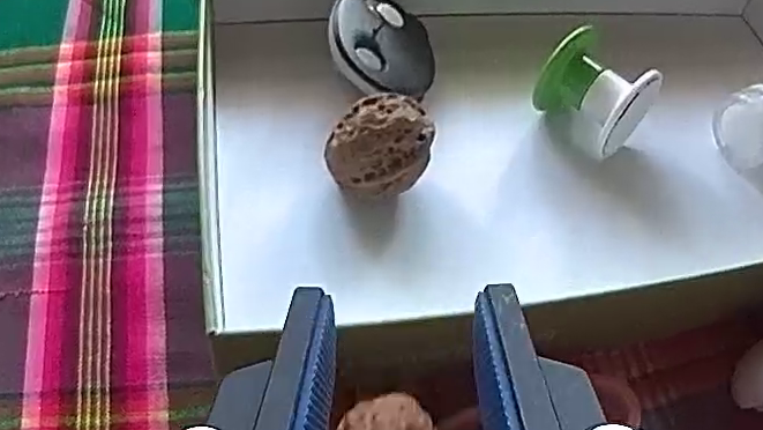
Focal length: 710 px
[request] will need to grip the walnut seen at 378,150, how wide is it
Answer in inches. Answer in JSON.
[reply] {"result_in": 1.1}
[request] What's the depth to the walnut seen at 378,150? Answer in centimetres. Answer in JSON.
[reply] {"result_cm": 19.2}
